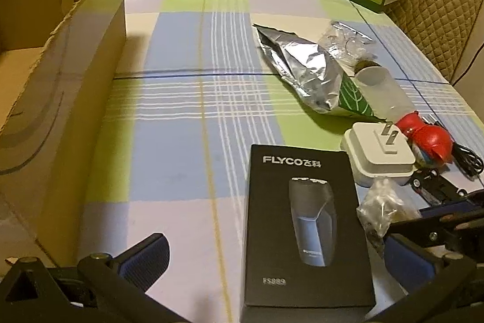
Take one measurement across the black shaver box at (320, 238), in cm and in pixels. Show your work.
Physical size ≈ 7.9 cm
Opposite edges: (245, 234), (366, 241)
Size in pixels = √((366 - 245)² + (241 - 234)²) = 121 px
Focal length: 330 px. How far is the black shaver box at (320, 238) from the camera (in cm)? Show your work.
Depth = focal length · physical size / size in pixels = 330 · 7.9 / 121 = 21.5 cm
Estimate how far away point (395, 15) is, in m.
0.785
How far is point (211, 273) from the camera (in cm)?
22.4
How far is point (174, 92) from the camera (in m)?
0.348
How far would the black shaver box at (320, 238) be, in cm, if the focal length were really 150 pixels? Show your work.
Depth = focal length · physical size / size in pixels = 150 · 7.9 / 121 = 9.8 cm
